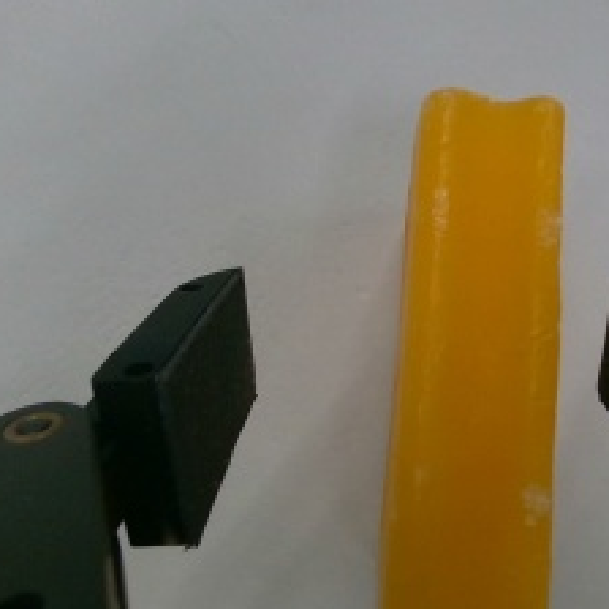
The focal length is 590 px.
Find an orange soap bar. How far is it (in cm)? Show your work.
Pixel: (466, 520)
Endpoints: (398, 370), (556, 375)
Apparent size = √((556 − 398)² + (375 − 370)²) = 158 px
Physical size ≈ 2.9 cm
Depth = focal length × physical size / apparent size = 590 × 2.9 / 158 = 10.8 cm
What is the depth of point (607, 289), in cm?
18.5
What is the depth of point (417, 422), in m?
0.107
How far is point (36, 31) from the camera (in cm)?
19.2
